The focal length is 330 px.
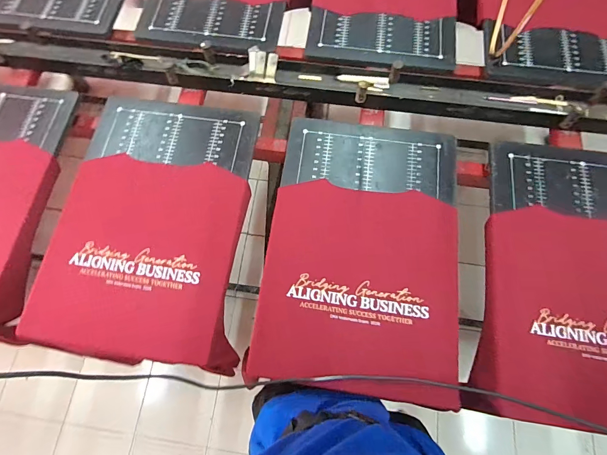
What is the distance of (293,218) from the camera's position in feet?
2.448

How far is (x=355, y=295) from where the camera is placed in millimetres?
693

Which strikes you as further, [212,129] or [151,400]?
[151,400]

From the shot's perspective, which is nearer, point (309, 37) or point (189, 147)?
point (189, 147)

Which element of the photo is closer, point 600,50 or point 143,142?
point 143,142

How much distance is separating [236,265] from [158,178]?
881 millimetres

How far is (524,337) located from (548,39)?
819mm

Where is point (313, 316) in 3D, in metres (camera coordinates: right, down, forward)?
(0.019, 0.185, 0.684)

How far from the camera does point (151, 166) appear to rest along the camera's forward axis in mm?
794

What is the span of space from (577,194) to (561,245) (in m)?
0.134

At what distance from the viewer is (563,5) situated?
3.711 feet

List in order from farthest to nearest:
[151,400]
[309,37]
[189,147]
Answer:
1. [151,400]
2. [309,37]
3. [189,147]

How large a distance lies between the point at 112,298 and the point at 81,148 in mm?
438

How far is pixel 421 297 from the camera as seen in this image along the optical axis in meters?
0.698

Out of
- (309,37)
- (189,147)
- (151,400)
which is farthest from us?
(151,400)

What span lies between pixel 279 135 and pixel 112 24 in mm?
610

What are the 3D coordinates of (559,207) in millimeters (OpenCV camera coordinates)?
(585, -45, 786)

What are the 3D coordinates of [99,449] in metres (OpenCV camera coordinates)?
(-0.934, 1.019, 1.463)

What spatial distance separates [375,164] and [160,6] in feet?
2.652

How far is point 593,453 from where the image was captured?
4.623 ft

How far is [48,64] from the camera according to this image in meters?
0.912

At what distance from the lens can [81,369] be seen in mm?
1499

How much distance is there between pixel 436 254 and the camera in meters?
0.715
